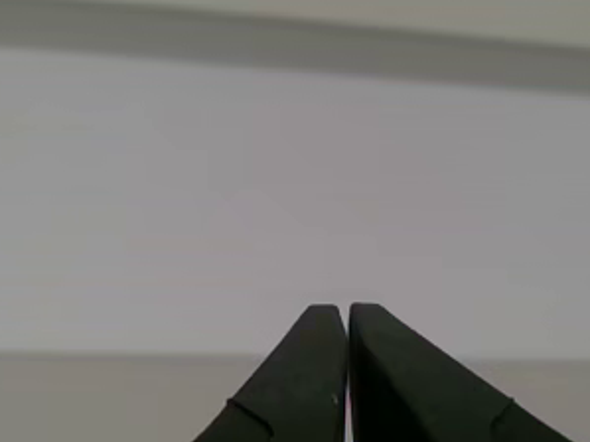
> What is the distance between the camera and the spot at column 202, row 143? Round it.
51 centimeters
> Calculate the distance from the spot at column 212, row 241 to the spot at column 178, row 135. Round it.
8 centimeters
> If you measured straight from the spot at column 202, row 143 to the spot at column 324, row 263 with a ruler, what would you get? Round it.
13 centimeters
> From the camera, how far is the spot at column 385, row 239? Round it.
57 centimeters
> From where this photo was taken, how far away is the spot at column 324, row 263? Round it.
57 centimeters
